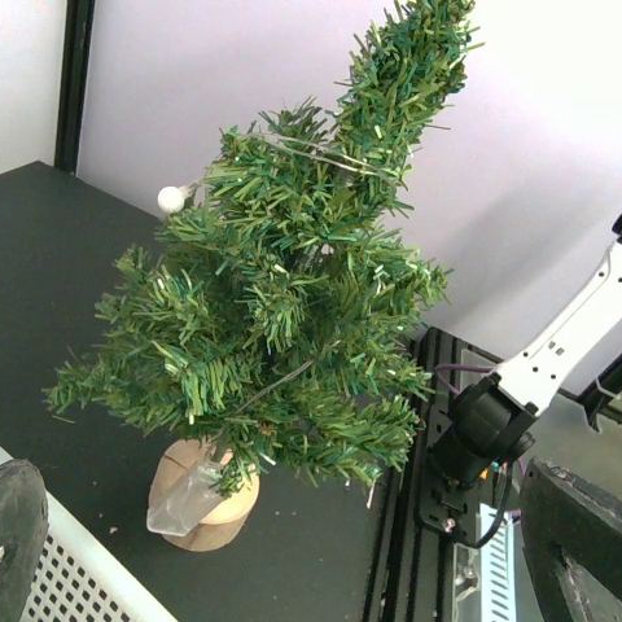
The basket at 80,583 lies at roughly 331 millimetres from the camera.
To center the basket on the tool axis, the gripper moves 136 millimetres to the left and 231 millimetres down.
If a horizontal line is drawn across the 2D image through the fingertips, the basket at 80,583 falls below it.
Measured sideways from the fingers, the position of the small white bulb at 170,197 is 68 millimetres to the left.
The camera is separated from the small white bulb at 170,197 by 288 millimetres.
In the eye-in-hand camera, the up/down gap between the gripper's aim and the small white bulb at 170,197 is 7 millimetres up.
